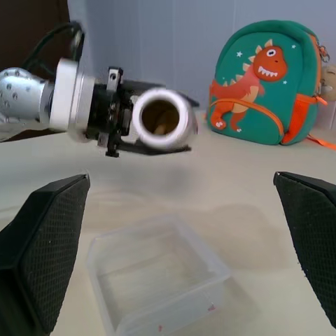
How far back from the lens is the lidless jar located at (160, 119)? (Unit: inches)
9.4 inches
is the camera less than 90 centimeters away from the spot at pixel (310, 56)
yes
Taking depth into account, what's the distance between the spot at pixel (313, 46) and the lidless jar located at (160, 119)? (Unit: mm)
477 millimeters
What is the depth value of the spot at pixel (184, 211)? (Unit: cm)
37.8 centimeters
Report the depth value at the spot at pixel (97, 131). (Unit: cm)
27.8 centimeters
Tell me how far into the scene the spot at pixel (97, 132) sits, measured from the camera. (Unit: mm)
279 millimeters
